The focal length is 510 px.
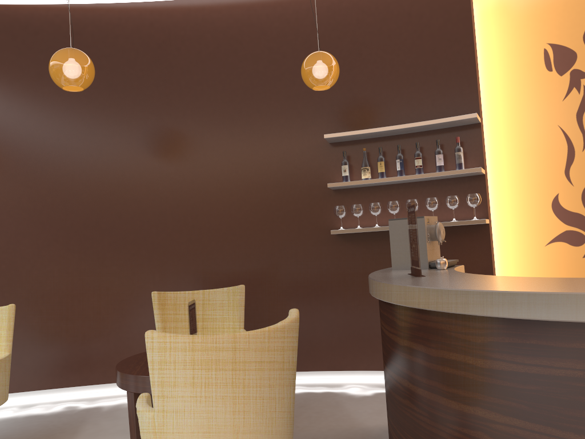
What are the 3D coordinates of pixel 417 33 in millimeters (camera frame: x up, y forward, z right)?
(1681, 4579, 1133)

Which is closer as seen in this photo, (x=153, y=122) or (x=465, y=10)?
(x=465, y=10)

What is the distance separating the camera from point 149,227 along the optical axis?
4924 mm

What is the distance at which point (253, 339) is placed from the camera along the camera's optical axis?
204 centimetres

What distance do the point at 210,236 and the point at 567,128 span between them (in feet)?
11.4

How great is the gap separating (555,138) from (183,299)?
366cm

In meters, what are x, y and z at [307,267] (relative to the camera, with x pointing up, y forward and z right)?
(-0.46, 4.82, 0.14)

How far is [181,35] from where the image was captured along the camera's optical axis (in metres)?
5.01

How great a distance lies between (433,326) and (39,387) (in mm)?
4070

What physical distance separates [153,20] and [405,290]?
158 inches

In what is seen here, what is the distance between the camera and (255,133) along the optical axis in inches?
194

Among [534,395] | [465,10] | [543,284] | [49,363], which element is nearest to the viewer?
[534,395]

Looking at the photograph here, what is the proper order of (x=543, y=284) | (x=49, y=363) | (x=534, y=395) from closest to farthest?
(x=534, y=395) < (x=543, y=284) < (x=49, y=363)

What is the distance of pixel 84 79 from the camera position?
349 cm

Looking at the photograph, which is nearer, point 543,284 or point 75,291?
point 543,284

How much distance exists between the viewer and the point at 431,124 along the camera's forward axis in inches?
169

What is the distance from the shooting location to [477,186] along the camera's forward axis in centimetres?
435

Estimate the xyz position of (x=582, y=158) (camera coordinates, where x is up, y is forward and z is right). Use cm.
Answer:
(55, 457, 262)

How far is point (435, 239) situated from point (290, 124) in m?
2.12

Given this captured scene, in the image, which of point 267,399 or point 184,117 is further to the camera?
point 184,117

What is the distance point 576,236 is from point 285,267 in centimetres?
268

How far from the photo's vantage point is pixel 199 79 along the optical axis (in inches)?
197

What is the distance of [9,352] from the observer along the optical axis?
3636mm
